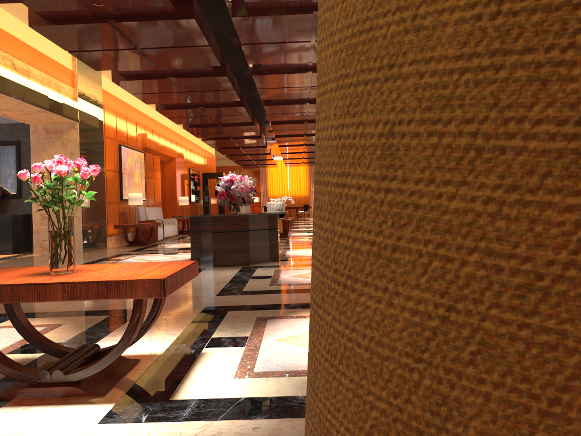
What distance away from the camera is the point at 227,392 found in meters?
2.27

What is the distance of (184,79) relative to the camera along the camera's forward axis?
372 inches

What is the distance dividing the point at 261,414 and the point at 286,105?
10789 millimetres

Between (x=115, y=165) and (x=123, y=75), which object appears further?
(x=115, y=165)

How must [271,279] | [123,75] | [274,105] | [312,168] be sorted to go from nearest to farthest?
[271,279], [123,75], [274,105], [312,168]

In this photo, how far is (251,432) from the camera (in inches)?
72.8

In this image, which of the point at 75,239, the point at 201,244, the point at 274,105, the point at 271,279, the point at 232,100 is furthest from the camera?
the point at 274,105

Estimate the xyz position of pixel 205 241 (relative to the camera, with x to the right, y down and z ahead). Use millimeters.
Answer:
(-1252, 644, 7419)

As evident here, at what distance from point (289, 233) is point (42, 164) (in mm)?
13045

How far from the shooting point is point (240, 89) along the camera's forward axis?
14.2 metres

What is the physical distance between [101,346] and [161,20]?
469 cm

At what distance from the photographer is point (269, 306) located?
13.7ft

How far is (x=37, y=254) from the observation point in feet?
34.6

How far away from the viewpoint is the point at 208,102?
39.5 ft

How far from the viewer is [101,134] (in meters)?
11.7

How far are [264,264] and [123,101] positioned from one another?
8.39 meters

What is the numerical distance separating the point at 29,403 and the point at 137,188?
12459 mm

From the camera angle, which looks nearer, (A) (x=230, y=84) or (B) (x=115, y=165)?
(A) (x=230, y=84)

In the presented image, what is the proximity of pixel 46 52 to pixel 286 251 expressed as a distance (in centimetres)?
589

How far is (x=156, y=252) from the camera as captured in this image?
33.0 feet

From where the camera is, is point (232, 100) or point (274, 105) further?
point (274, 105)

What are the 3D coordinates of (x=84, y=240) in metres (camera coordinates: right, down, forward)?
(-4.35, 0.90, 10.61)

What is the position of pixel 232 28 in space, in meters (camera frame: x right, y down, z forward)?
(-1.08, -3.15, 9.33)
